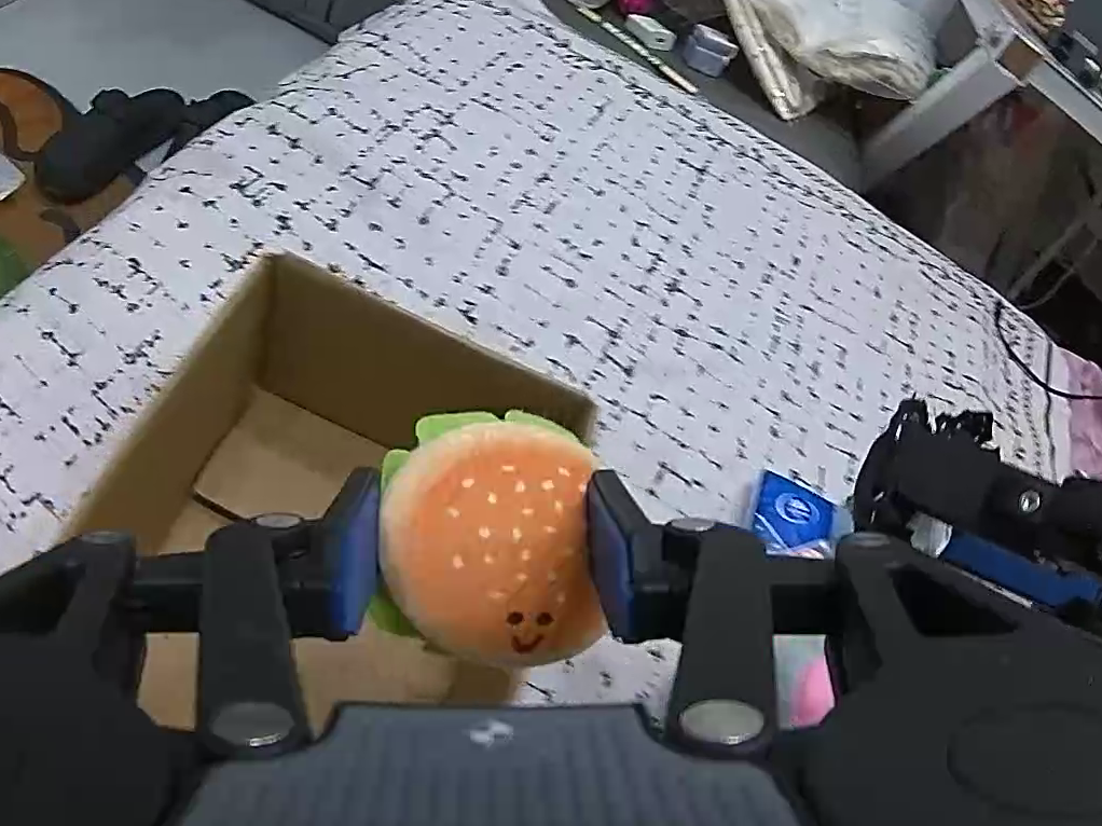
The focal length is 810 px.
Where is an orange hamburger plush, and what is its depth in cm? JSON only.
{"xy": [486, 573], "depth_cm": 12.6}
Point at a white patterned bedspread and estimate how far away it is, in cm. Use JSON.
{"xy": [463, 159], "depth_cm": 54.4}
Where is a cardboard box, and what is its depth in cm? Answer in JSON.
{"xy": [307, 377], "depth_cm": 36.1}
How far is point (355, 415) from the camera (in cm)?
36.9
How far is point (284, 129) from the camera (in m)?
0.50
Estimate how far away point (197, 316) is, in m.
0.39
